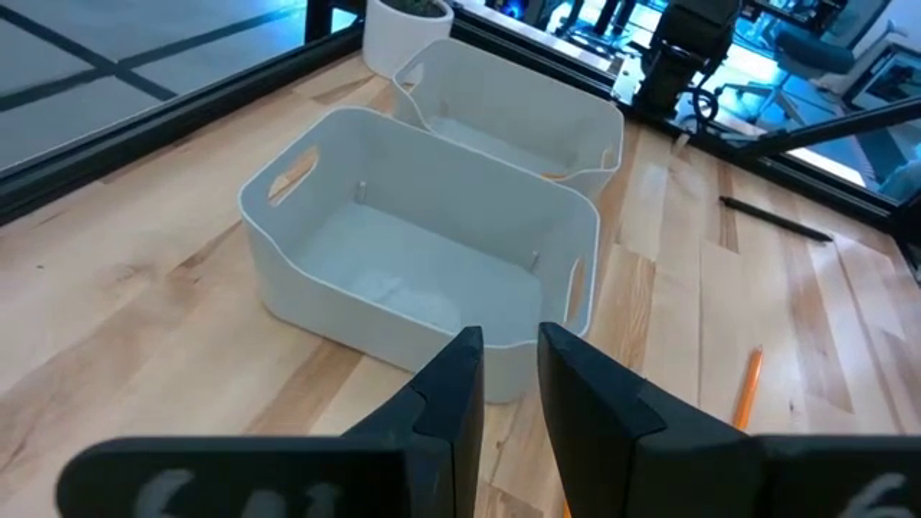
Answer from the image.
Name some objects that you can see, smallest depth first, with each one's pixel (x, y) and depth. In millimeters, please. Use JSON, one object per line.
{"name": "orange pencil", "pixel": [744, 405], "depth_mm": 337}
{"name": "light gray plastic bin", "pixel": [376, 235], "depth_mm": 358}
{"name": "light gray plastic bin", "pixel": [456, 91], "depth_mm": 481}
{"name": "white plant pot", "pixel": [392, 36], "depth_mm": 503}
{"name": "office chair", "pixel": [800, 53], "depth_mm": 2940}

